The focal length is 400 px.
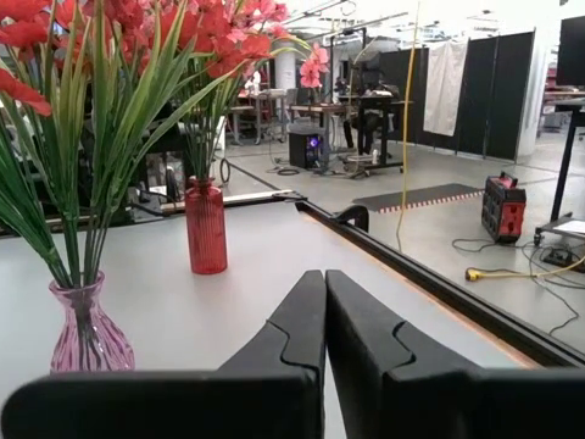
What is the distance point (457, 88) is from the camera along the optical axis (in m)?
6.112

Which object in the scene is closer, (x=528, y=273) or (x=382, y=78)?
(x=528, y=273)

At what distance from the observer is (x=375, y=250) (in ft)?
1.995

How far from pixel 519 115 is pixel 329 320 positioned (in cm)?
644.0

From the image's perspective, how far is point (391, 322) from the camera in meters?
0.073

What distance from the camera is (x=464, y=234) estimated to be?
10.615 ft

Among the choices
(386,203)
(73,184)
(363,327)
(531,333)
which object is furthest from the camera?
(386,203)

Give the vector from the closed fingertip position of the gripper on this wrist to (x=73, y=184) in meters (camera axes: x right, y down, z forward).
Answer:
(-0.151, -0.042, 0.143)

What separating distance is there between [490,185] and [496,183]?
15.6 centimetres

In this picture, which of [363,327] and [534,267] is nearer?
[363,327]

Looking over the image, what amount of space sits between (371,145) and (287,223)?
17.138 feet

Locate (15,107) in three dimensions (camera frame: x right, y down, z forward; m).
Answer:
(-0.170, -0.068, 0.236)

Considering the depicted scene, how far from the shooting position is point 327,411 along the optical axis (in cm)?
30.8

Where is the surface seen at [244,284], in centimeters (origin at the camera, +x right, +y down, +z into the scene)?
(-6.3, 8.5, 51.2)

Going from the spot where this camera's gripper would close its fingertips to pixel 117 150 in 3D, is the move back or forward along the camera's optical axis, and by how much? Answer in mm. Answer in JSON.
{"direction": "forward", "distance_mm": 152}

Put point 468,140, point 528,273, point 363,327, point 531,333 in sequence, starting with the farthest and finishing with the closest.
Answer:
point 468,140 → point 528,273 → point 531,333 → point 363,327

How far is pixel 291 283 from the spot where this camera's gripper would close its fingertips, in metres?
0.411

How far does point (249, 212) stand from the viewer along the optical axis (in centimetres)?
81.1

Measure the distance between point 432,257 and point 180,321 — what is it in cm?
260.8

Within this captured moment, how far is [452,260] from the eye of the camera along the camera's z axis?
2739mm

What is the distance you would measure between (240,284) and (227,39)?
0.299 m

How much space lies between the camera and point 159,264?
0.574 metres

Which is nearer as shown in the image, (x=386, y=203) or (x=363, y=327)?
(x=363, y=327)

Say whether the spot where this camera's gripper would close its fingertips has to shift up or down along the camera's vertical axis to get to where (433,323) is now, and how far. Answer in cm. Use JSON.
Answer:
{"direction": "down", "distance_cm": 9.4}

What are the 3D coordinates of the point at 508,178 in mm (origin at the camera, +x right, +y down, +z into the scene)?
(1719, -324, 3131)

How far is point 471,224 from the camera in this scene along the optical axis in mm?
3463

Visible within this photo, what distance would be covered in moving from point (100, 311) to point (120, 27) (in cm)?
20.7
